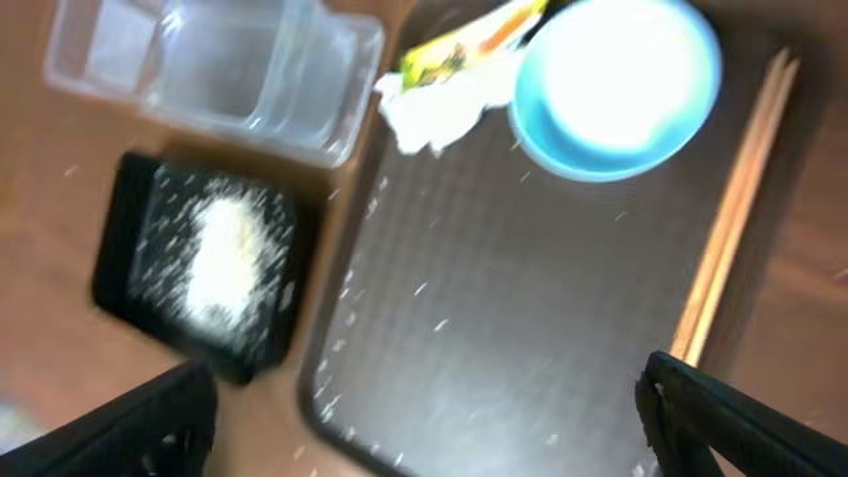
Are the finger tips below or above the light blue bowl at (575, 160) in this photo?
In the photo, the finger tips are below the light blue bowl at (575, 160).

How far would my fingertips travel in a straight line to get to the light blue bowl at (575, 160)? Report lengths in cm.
Around 23.3 cm, I'd say.

